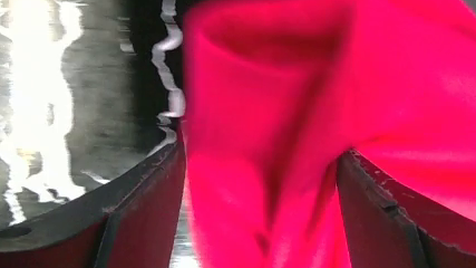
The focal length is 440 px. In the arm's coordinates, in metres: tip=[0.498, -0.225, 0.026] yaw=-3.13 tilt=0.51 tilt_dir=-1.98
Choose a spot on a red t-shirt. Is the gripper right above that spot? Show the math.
Red t-shirt: pixel (442, 107)
Going straight down, the gripper lands at: (259, 157)
Offset right in the image ~ 0.064 m
Offset up in the image ~ 0.015 m
Image right, in the arm's axes = (cos(yaw), sin(yaw)) = (cos(-3.13), sin(-3.13)) = (-1.000, -0.012)
Image up, in the arm's axes = (-sin(yaw), cos(yaw)) = (0.012, -1.000)
Move = offset right * image right + offset up * image up = 0.064 * (-1.000, -0.012) + 0.015 * (0.012, -1.000) = (-0.064, -0.016) m
Target = tip + move = (0.498, -0.225) + (-0.064, -0.016) = (0.434, -0.241) m
Distance to move = sqrt((-0.064)**2 + (-0.016)**2) = 0.066 m
Lined up (within 0.02 m)? 0.066 >= 0.02, so no
